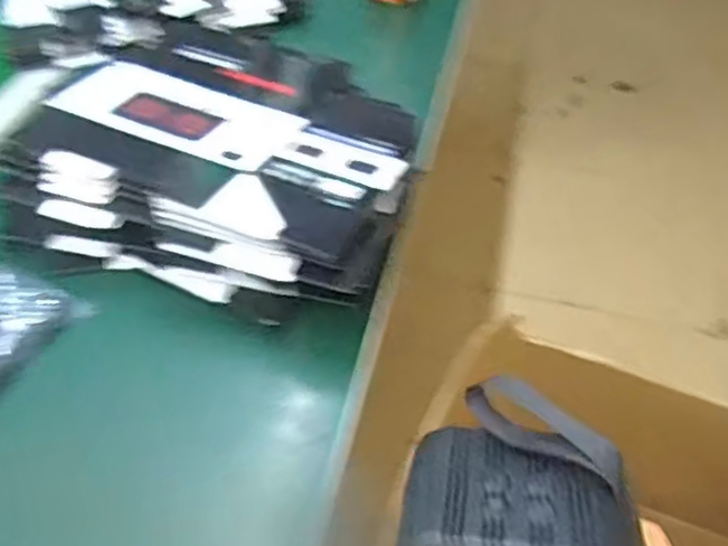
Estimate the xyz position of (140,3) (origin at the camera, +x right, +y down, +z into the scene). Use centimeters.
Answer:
(-25.9, -31.0, 85.9)

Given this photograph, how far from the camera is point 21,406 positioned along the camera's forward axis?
20.08 inches

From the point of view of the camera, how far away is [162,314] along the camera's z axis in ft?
1.793

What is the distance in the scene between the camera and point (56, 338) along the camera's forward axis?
518 mm

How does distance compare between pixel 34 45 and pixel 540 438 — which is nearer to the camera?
pixel 540 438

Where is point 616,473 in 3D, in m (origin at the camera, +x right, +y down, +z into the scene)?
(0.098, 0.079, 0.308)

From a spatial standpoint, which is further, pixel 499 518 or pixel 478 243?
pixel 478 243

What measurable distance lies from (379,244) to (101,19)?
483mm

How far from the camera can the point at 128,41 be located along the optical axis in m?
0.839

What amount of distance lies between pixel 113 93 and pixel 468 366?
1.314ft

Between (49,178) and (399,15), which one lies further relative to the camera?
(399,15)

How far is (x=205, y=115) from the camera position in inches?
25.45

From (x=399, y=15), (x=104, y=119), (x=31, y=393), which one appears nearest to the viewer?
(x=31, y=393)

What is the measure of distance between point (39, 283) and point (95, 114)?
16.6cm

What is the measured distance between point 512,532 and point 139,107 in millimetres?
499

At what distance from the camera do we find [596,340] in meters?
1.753

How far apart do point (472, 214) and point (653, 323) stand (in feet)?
1.841

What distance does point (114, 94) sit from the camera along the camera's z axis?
0.654 m

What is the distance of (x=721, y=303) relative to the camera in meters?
1.654

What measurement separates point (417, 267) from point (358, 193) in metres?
0.752

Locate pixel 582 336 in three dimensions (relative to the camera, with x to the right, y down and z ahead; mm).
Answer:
(480, 143, 1760)

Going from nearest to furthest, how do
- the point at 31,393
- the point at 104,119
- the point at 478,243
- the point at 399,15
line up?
the point at 31,393, the point at 104,119, the point at 399,15, the point at 478,243

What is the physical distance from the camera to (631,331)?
1.741 meters
